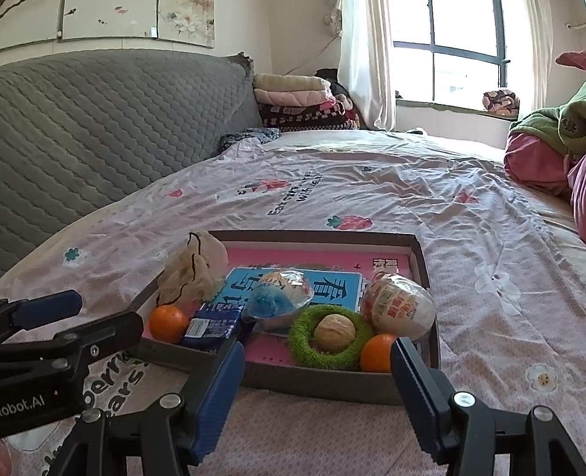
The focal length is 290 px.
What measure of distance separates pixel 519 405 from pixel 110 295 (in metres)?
0.48

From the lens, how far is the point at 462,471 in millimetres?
39

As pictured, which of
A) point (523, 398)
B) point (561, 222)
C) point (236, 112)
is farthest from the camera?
point (236, 112)

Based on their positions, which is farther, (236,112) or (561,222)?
(236,112)

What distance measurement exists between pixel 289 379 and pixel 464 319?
0.18 metres

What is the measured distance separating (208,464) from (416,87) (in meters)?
3.61

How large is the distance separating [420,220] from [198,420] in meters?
0.48

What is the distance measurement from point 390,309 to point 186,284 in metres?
0.21

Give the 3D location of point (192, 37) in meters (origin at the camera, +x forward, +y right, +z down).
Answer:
(1.389, -0.643, -1.254)

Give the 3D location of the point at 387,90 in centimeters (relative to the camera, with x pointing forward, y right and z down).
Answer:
(227.3, 81.9, -136.1)

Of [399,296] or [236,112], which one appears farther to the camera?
[236,112]

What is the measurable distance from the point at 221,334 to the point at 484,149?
145.3cm

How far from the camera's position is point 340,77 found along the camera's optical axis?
2352 mm

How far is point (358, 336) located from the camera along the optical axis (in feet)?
0.70

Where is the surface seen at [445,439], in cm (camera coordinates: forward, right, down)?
(5.4, 3.9, 5.2)

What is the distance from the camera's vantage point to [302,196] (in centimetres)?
59.7

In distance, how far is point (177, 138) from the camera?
1.10m

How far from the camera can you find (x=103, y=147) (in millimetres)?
758

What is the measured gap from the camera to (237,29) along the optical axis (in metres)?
1.84

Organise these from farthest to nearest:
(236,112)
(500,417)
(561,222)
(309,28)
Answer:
(309,28) → (236,112) → (561,222) → (500,417)

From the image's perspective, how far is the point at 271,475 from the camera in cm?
13.5

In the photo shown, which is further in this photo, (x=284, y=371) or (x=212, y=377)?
(x=284, y=371)

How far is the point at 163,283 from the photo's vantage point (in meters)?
0.31
